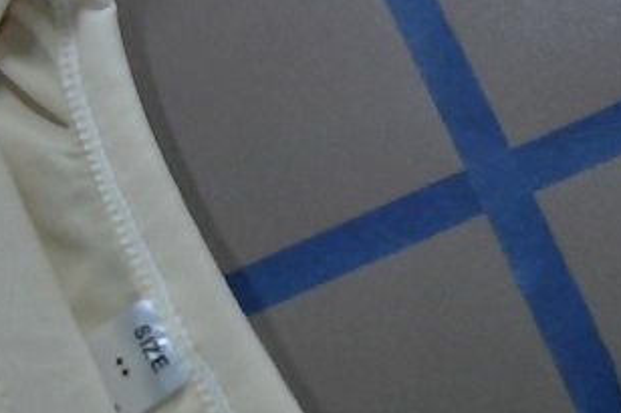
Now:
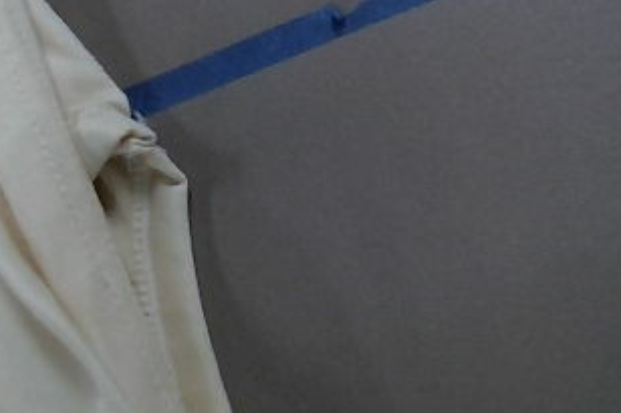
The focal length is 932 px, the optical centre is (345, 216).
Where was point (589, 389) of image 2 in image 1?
out of view
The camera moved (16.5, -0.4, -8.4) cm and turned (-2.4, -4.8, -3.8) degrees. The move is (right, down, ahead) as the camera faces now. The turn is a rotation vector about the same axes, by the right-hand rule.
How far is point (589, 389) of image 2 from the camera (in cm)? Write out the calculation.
Match in image 1: out of view, so can't triangulate
Depth ≈ 20.3 cm
